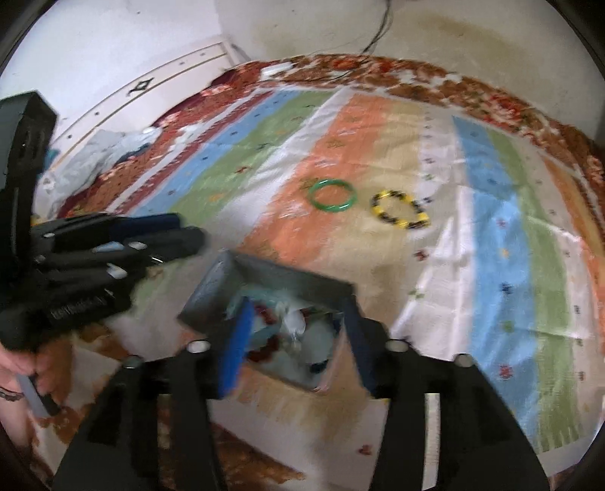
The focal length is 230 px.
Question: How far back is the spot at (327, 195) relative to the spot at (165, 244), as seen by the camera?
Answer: roughly 240 millimetres

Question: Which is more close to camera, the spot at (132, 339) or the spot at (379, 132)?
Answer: the spot at (132, 339)

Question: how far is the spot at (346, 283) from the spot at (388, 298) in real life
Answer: roughly 85 millimetres

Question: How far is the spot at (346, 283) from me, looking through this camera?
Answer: roughly 182 millimetres

